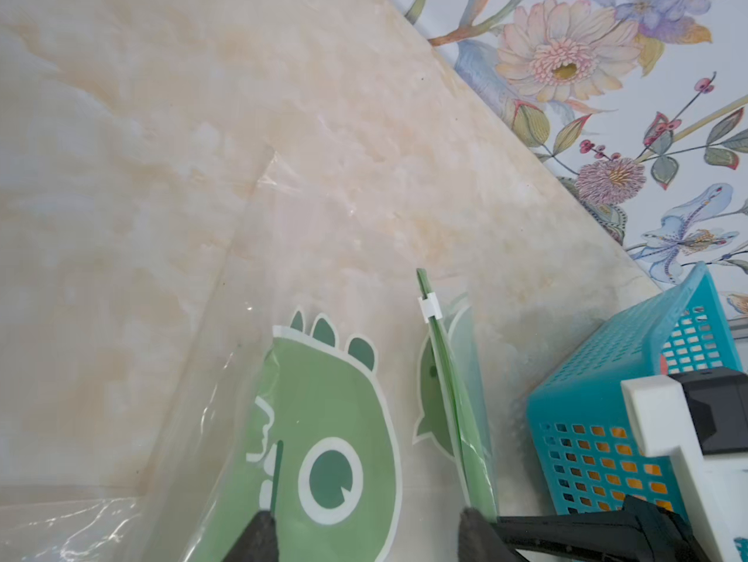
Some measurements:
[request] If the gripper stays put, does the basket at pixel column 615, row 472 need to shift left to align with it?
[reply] Yes
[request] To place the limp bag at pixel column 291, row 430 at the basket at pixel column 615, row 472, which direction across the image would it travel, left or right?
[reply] Right
